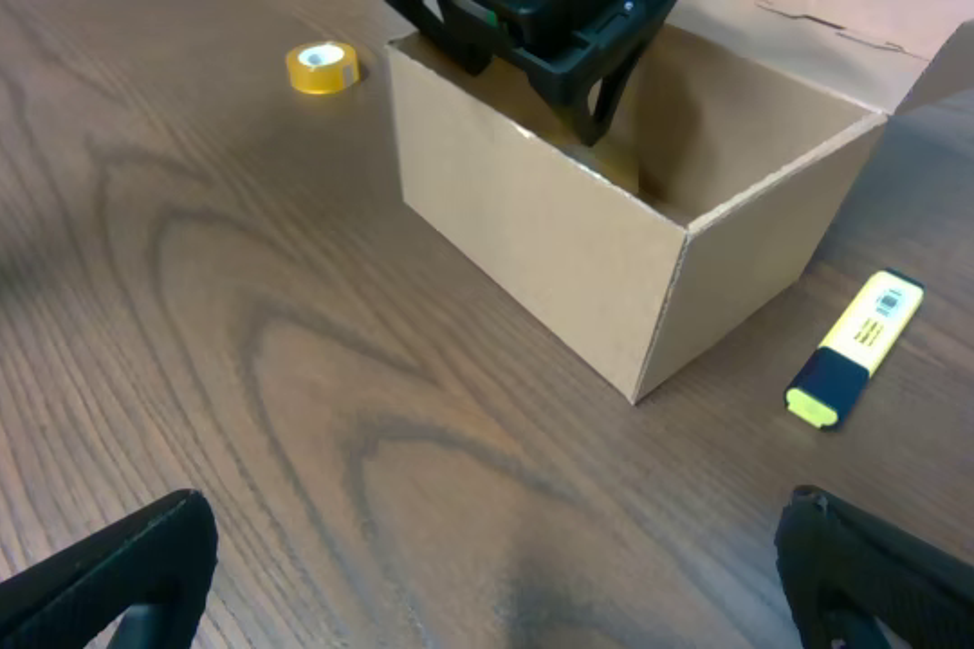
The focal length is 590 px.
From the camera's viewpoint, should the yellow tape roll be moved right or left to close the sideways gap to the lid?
right
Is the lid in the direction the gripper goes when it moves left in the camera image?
no
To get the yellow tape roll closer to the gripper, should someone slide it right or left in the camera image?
right
